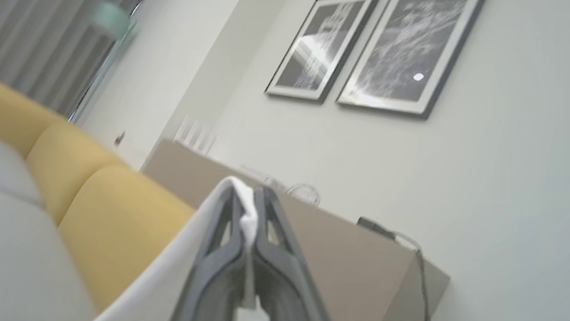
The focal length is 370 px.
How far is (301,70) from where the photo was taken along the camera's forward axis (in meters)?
1.887

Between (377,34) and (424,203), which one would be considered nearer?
(424,203)

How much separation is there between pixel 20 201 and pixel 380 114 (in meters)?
1.448

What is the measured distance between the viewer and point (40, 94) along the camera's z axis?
10.417ft

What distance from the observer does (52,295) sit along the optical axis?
2.709 ft

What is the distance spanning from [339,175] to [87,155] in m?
1.192

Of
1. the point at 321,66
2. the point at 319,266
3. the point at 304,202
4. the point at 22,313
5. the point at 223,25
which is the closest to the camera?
the point at 22,313

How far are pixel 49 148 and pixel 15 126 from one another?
48.3cm

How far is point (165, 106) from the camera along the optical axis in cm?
212.1

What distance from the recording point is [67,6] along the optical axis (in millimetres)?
3193

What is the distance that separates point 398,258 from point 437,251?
0.267 meters

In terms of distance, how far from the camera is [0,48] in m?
2.908

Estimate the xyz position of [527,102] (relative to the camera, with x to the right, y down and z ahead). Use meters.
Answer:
(0.721, -0.174, 1.174)

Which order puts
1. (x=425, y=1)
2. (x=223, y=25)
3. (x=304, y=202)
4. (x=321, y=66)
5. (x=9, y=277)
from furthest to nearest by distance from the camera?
(x=223, y=25) → (x=321, y=66) → (x=425, y=1) → (x=304, y=202) → (x=9, y=277)

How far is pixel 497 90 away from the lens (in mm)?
1250

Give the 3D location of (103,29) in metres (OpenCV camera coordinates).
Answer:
(-1.518, -1.106, 2.997)

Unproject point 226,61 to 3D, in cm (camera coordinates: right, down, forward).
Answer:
(-34.2, -58.1, 217.5)

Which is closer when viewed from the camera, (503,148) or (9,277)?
(9,277)

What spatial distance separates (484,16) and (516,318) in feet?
3.381

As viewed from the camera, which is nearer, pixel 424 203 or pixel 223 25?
pixel 424 203

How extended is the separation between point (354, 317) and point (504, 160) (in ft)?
2.104

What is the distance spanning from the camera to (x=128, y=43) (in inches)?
125.45

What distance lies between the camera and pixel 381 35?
1.664 meters
